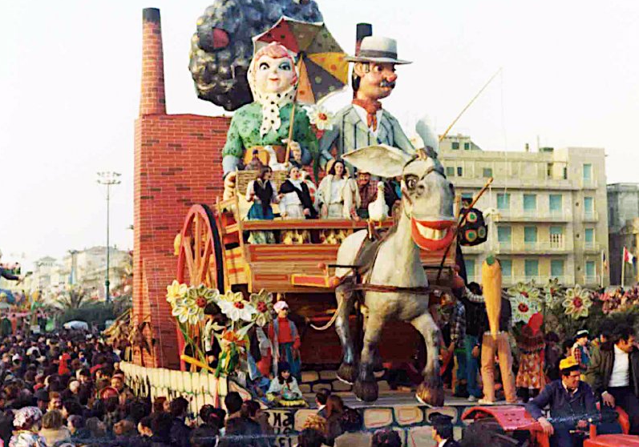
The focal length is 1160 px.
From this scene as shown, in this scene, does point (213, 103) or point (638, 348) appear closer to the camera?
point (638, 348)

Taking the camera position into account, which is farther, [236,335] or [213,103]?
[213,103]

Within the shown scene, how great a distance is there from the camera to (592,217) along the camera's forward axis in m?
16.6

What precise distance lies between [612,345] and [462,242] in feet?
5.98

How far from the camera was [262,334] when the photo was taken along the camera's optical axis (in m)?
11.3

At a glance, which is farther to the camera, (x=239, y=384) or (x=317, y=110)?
(x=317, y=110)

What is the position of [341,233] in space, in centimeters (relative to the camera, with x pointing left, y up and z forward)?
(-22, -10, 1206)

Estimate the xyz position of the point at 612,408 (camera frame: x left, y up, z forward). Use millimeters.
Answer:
(-2806, -1768, 11096)

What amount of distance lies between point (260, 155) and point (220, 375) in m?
3.46

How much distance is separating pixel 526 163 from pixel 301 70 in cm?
335

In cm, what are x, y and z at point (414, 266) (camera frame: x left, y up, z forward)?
(-88, -39, 1069)

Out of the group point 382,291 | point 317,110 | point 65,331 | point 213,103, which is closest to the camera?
point 382,291

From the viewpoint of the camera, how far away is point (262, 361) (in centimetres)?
1129

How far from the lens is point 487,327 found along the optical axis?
11651mm

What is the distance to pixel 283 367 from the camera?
1126 cm

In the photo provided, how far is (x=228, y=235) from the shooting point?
42.6 ft

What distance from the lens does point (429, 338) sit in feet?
34.7

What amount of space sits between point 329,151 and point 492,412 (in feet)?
15.9

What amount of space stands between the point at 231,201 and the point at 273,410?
294 centimetres

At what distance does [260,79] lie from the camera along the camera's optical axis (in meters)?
14.0

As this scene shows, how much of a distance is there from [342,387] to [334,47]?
5635 millimetres

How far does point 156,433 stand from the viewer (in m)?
8.91

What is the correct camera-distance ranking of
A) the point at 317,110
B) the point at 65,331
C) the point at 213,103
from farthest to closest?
the point at 65,331, the point at 213,103, the point at 317,110
